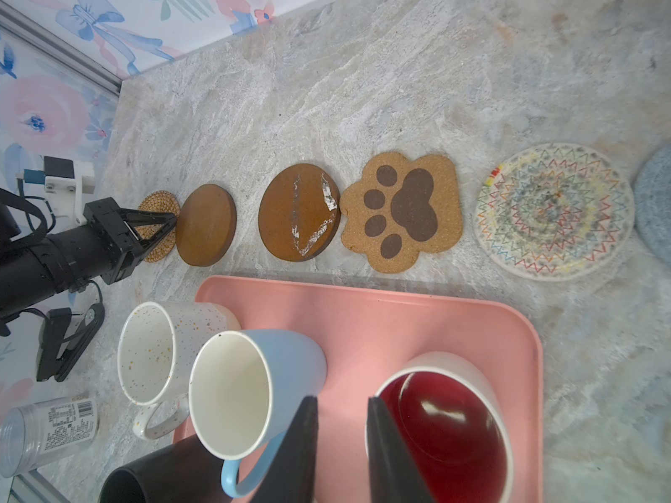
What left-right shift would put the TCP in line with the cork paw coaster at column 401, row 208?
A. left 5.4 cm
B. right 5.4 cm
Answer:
B. right 5.4 cm
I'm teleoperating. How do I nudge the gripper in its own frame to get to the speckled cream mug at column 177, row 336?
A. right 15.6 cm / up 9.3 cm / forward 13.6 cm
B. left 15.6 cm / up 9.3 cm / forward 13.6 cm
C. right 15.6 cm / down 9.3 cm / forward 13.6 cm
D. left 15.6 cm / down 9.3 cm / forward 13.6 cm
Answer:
D. left 15.6 cm / down 9.3 cm / forward 13.6 cm
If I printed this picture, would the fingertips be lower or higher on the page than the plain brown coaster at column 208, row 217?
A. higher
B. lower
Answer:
B. lower
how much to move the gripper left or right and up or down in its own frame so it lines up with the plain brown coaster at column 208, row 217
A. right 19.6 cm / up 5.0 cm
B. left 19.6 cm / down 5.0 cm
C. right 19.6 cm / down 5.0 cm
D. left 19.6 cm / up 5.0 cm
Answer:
B. left 19.6 cm / down 5.0 cm
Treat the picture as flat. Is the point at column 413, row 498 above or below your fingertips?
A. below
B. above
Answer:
A. below
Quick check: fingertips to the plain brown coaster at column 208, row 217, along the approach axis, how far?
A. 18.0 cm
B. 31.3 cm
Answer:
B. 31.3 cm
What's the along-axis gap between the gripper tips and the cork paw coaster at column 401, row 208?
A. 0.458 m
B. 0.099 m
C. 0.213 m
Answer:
C. 0.213 m
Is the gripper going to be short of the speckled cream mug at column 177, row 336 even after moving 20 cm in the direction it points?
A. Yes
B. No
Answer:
B. No
